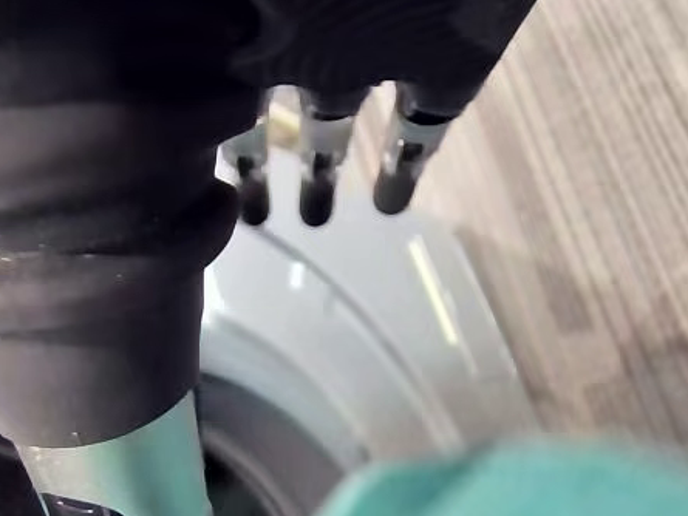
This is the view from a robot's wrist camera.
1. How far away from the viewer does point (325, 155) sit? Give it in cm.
The distance between the lens and point (325, 155) is 14.3 cm.
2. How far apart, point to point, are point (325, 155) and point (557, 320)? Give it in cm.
Straight-line distance, point (325, 155) to point (557, 320): 42.0 cm.
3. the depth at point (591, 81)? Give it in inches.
The camera sees point (591, 81) at a depth of 18.9 in.
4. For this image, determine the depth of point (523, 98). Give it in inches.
The depth of point (523, 98) is 20.5 in.
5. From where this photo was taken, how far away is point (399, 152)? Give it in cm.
The range from the camera to point (399, 152) is 14.9 cm.
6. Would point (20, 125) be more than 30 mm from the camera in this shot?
Yes.
